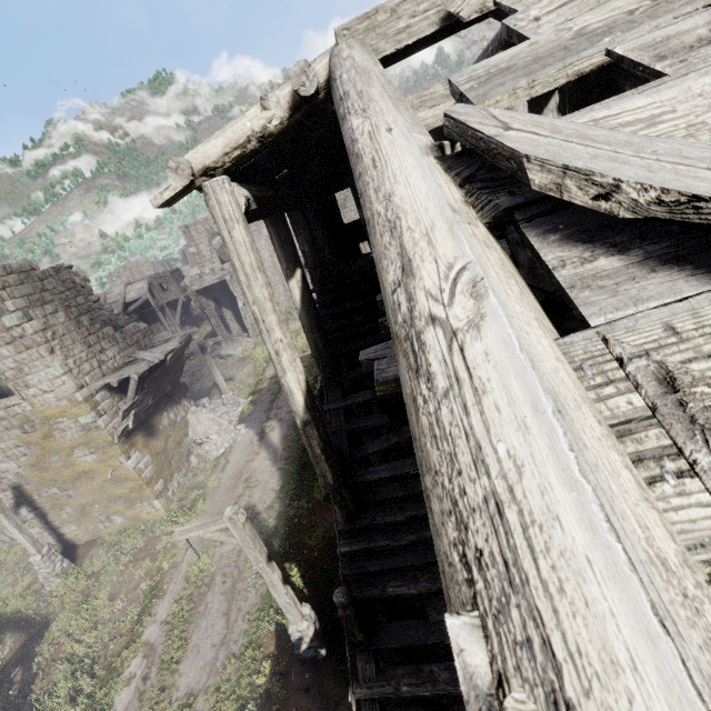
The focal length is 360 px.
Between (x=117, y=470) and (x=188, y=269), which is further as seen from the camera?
(x=188, y=269)

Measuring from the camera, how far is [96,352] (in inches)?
580

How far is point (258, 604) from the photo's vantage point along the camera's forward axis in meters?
10.5

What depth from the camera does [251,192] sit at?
16.9 feet

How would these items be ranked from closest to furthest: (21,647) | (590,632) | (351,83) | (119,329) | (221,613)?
(590,632)
(351,83)
(221,613)
(21,647)
(119,329)

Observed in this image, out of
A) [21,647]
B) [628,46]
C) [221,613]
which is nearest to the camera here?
[628,46]

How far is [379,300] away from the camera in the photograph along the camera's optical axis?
218 inches

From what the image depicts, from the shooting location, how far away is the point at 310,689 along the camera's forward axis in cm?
833

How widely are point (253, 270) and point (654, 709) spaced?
5095 mm

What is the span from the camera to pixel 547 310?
3037 millimetres

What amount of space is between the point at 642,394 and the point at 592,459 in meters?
0.28

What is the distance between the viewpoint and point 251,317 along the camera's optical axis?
32.9 m

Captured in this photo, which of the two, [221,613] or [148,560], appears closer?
[221,613]

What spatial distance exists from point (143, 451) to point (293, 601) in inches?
419

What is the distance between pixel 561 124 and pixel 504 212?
16.5 inches

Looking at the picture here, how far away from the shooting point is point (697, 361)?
92cm

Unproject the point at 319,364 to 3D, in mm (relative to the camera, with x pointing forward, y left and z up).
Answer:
(7934, 806, -211)

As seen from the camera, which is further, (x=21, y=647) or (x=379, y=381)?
(x=21, y=647)

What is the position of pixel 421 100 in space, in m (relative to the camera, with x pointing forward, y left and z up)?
(7.72, -1.44, 5.54)

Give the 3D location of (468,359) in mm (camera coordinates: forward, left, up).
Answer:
(1017, -322, -11)

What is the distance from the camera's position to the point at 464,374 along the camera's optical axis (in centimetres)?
100

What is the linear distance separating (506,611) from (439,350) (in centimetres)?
66

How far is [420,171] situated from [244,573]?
13.2 m
